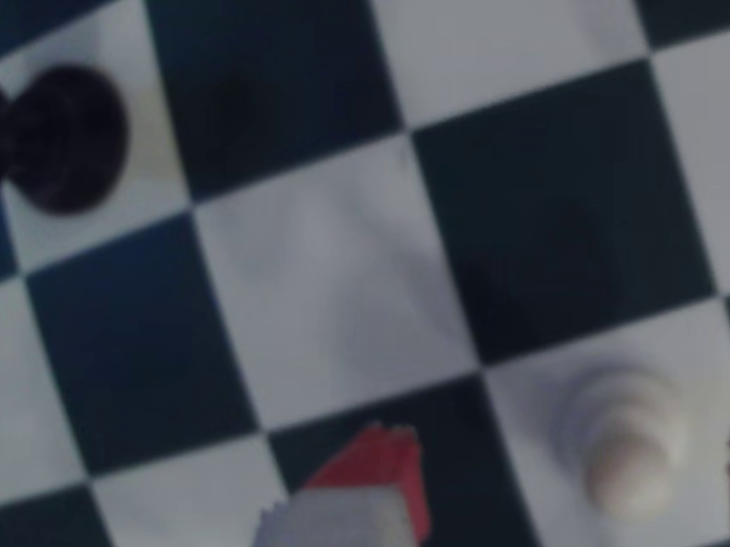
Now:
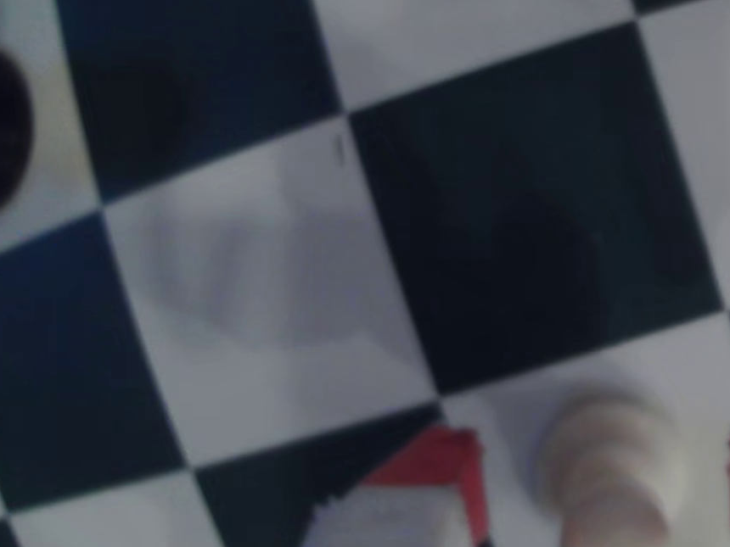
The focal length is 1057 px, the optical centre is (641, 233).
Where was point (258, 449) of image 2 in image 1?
[326, 412]
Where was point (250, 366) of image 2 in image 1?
[322, 342]
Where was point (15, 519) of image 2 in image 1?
[96, 483]
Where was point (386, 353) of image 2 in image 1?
[436, 331]
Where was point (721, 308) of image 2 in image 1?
[716, 294]
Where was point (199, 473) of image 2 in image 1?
[271, 436]
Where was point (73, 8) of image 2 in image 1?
[164, 35]
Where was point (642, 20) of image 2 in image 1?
[654, 56]
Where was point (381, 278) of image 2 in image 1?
[436, 268]
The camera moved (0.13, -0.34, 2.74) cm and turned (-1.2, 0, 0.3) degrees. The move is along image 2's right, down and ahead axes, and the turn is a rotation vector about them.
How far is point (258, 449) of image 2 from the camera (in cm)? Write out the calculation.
Same point in image 1: (326, 412)
Lens distortion: too large to triangulate
Estimated depth ≈ 12.4 cm
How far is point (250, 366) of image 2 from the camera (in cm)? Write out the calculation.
Same point in image 1: (322, 342)
Lens distortion: too large to triangulate
Estimated depth ≈ 12.3 cm
